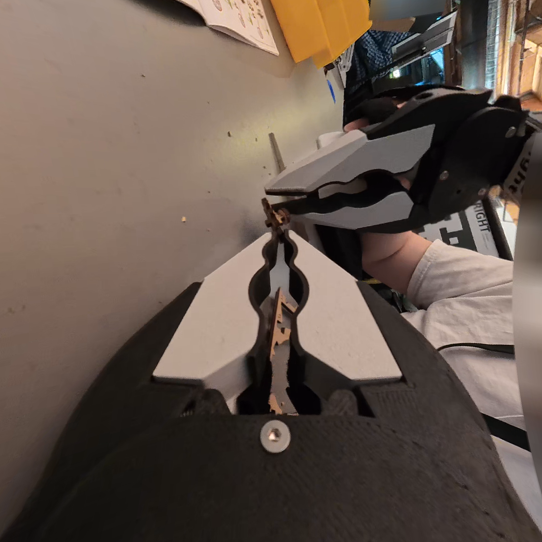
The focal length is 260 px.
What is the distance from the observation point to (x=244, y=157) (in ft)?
0.60

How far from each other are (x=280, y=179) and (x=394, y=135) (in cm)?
6.9

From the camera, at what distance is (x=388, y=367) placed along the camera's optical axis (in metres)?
0.07

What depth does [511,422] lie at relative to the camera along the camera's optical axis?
0.25 m

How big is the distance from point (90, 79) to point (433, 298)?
0.45m

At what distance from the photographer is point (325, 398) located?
0.08 meters

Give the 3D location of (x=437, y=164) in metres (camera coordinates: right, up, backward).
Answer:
(0.106, 0.068, -0.155)

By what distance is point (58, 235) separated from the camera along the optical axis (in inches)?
3.14

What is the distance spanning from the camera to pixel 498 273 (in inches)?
13.74

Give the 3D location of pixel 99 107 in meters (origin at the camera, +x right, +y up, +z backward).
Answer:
(-0.064, 0.061, -0.096)

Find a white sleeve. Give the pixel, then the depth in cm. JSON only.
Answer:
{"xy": [458, 298], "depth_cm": 35.9}

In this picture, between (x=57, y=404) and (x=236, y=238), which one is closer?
(x=57, y=404)

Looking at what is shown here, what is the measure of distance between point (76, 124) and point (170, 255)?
0.06 m

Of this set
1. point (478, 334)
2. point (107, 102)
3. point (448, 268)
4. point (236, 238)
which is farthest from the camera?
point (448, 268)

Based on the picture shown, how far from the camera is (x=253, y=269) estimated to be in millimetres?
102

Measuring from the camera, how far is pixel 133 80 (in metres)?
0.11

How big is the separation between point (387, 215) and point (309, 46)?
291 mm

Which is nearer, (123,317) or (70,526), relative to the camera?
(70,526)
